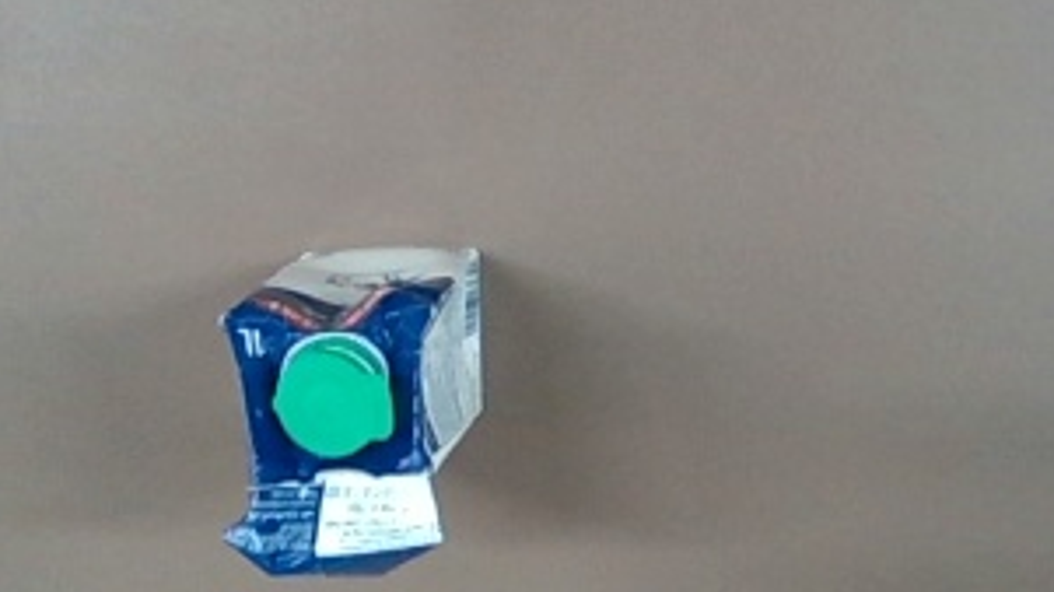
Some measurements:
the green cap @ (334, 390) width across = 3.2cm
camera depth of the green cap @ (334, 390) = 37.4cm
